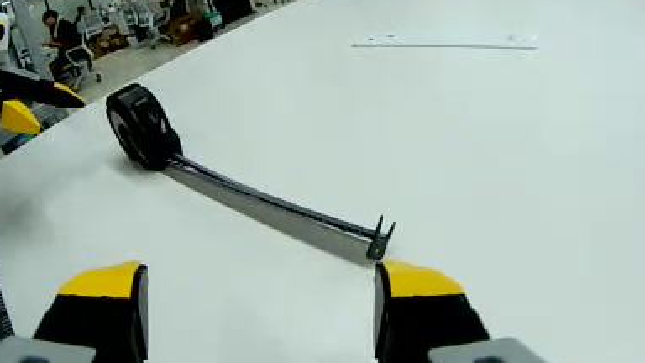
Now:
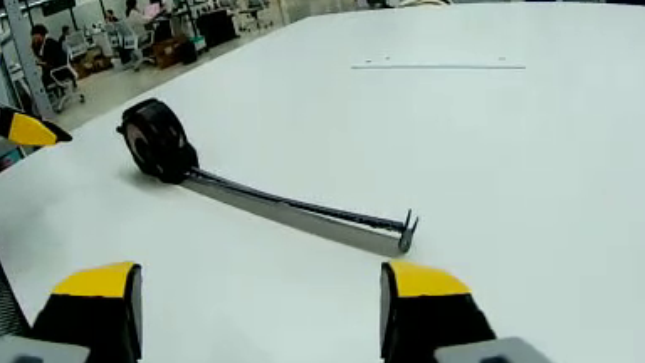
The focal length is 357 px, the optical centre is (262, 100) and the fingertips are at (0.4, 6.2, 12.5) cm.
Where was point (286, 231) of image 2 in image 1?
[255, 226]
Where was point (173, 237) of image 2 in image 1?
[157, 226]
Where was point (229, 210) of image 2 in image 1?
[205, 201]
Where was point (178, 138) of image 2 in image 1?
[160, 124]
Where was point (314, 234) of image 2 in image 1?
[283, 232]
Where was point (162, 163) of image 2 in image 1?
[143, 150]
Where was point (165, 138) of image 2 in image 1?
[145, 125]
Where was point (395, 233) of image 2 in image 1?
[366, 238]
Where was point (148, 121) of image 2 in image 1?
[128, 108]
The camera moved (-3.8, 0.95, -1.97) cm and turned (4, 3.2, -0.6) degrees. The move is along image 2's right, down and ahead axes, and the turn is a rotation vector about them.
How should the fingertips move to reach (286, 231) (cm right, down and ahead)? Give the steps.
Same point in image 1: (255, 226)
Lens distortion: small
With the camera's turn undone = (255, 226) rotated by (-4, -3.2, 0.6) degrees = (233, 255)
Disparity in x = 233 − 286 = -53 px
Pixels from centre = 233 − 262 = -29 px
Depth = (focal length × move right − pixels from centre × move ahead) ÷ disparity = (357 × (-3.8) − (-29) × (-1.97)) ÷ (-53) = (-1356.6 − 57.13) ÷ (-53) = -1413.73 ÷ (-53) = 26.7 cm
Right of the camera ≈ 1.9 cm
Down from the camera ≈ 10.3 cm
From the fingertips = (right, down, depth) − fingertips = (1.9, 10.3, 26.7) − (0.4, 6.2, 12.5) = (1.5, 4.1, 14.2) cm
Between the fingers? no
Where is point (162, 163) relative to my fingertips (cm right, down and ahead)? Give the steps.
Same point in image 1: (143, 150)
Lens distortion: small
With the camera's turn undone = (143, 150) rotated by (-4, -3.2, 0.6) degrees = (118, 176)
Disparity in x = 118 − 162 = -44 px
Pixels from centre = 118 − 262 = -144 px
Depth = (focal length × move right − pixels from centre × move ahead) ÷ disparity = (357 × (-3.8) − (-144) × (-1.97)) ÷ (-44) = (-1356.6 − 283.68) ÷ (-44) = -1640.28 ÷ (-44) = 37.3 cm
Right of the camera ≈ -10.9 cm
Down from the camera ≈ 6.8 cm
From the fingertips = (right, down, depth) − fingertips = (-10.9, 6.8, 37.3) − (0.4, 6.2, 12.5) = (-11.3, 0.6, 24.8) cm
Between the fingers? no
